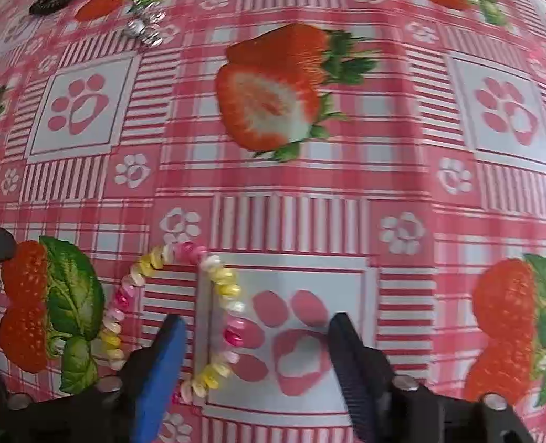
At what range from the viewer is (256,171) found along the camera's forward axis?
5.62 inches

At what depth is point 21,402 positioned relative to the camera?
0.186 ft

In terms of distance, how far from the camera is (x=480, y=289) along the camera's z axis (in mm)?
124

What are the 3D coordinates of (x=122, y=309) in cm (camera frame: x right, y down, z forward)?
(-6.7, 3.9, 13.0)

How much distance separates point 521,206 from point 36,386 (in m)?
0.28

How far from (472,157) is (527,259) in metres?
0.06

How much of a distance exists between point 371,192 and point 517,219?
8.2cm

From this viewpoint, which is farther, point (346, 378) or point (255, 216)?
point (255, 216)

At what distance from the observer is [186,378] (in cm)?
12.6

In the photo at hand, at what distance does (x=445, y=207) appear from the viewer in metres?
0.13

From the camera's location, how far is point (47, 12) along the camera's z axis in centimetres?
19.0

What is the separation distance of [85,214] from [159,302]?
0.203 ft

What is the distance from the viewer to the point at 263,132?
5.78 inches

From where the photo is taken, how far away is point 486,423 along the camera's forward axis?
0.177 feet

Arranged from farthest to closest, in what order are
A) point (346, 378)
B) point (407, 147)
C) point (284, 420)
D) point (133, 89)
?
point (133, 89) → point (407, 147) → point (284, 420) → point (346, 378)

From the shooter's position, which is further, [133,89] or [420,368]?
[133,89]

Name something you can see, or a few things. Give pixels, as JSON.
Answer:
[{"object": "beaded bracelet", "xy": [222, 292]}]

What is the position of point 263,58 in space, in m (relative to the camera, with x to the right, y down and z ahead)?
(-0.004, -0.087, 0.157)
